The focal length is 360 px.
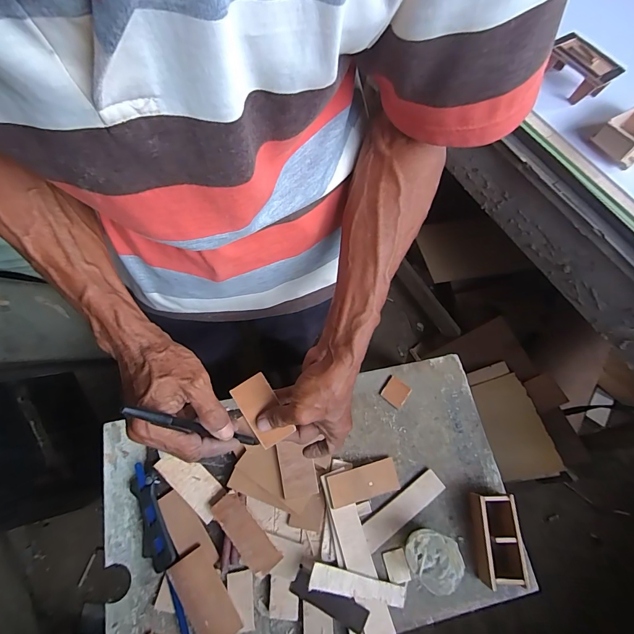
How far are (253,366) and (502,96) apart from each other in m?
0.606

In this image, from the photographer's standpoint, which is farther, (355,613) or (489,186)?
(489,186)

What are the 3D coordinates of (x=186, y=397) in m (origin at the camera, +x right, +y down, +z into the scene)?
(-0.112, 0.069, 0.308)

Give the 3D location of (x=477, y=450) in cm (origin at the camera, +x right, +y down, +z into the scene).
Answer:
(25.2, 21.0, 56.2)

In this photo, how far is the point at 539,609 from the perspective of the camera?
96.6 cm

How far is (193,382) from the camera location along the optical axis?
0.303 meters

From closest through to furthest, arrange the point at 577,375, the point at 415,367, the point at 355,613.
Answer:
1. the point at 355,613
2. the point at 415,367
3. the point at 577,375

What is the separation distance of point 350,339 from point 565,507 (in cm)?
115.9

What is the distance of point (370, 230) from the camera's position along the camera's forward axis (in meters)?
0.322

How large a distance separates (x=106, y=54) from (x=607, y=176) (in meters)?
0.680

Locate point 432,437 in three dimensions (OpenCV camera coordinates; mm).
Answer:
(183, 190, 566)

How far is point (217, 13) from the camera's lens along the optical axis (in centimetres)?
13.8

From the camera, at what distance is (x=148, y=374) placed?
0.973 feet

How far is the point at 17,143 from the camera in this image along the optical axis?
0.197 m

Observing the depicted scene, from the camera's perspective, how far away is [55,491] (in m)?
0.724

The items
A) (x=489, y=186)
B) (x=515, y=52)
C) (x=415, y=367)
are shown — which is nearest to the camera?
(x=515, y=52)

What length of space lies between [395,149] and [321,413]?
0.241 m

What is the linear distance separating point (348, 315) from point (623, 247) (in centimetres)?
50.6

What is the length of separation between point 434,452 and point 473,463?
6.2cm

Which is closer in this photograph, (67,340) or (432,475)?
(432,475)

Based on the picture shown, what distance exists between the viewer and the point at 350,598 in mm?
463

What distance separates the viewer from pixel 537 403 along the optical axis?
0.922 meters

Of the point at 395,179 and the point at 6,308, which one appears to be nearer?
the point at 395,179
